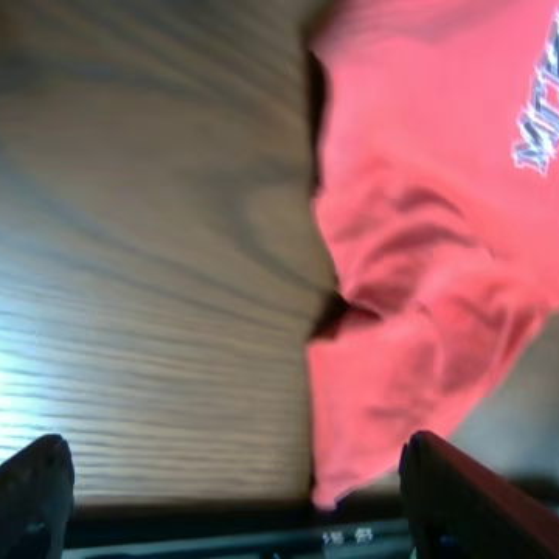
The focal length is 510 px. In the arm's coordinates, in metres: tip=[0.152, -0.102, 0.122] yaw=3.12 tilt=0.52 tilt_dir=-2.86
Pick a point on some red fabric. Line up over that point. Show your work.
Red fabric: at (480, 239)
Where the gripper would land: (80, 272)
Gap right in the image ≈ 0.243 m
Gap up in the image ≈ -0.009 m (as if seen from straight overhead; perspective puts the point's pixel above the landing spot)
Image right, in the arm's axes = (cos(yaw), sin(yaw)) = (cos(3.12), sin(3.12)) = (-1.000, 0.022)
Image up, in the arm's axes = (-sin(yaw), cos(yaw)) = (-0.022, -1.000)
Move = gap right × image right + gap up × image up = 0.243 × (-1.000, 0.022) + (-0.009) × (-0.022, -1.000) = (-0.243, 0.014) m
Target = tip + move = (0.152, -0.102) + (-0.243, 0.014) = (-0.091, -0.088) m
Distance to move = √((-0.243)² + 0.014²) = 0.243 m
Lined up before the move (within 0.02 m)? 0.243 ≥ 0.02, so no
